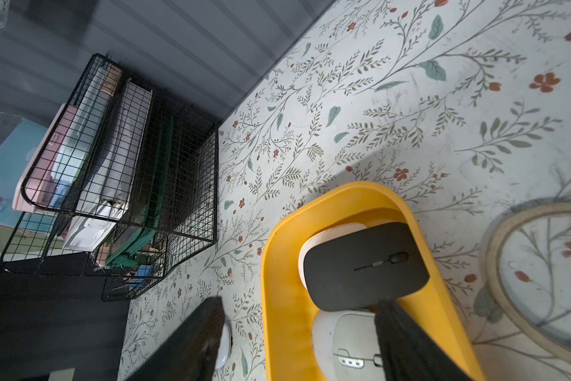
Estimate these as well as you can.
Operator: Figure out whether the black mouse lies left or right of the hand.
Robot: Right.
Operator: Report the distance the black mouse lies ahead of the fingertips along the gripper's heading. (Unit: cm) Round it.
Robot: ~8 cm.
